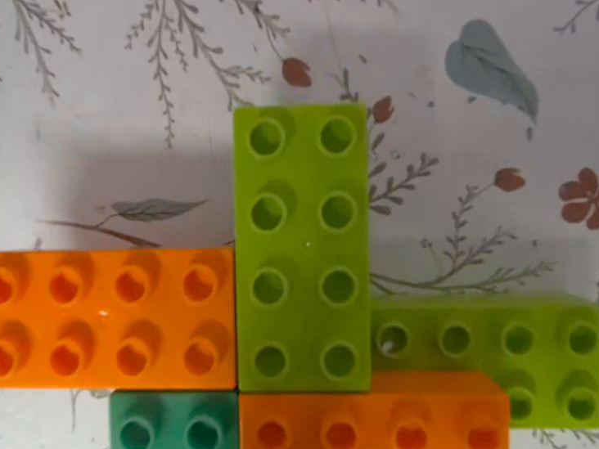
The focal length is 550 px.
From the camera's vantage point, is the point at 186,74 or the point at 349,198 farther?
the point at 186,74

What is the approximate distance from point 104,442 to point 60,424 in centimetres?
1.5

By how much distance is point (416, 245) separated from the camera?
0.173 m

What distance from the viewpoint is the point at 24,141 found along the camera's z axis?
16.6cm

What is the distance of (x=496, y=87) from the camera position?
6.77 inches

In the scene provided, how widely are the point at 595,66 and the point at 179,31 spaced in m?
0.125

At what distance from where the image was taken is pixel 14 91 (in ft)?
0.541

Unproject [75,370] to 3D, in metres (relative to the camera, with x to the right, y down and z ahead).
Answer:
(-0.054, 0.032, 0.126)

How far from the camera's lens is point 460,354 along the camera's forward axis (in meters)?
0.148

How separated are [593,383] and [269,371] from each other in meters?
0.088

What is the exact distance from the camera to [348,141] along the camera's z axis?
0.417ft

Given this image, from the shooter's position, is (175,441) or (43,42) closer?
(175,441)

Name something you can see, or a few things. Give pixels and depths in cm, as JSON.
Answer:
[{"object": "lego pinwheel", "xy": [301, 247], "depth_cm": 12.7}, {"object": "dark green brick", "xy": [157, 439], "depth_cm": 12.7}]

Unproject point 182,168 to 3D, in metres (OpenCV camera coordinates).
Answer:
(-0.037, -0.016, 0.168)

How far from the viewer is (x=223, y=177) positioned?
169mm

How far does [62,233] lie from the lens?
6.59 inches

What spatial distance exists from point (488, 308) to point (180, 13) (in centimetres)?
12.0
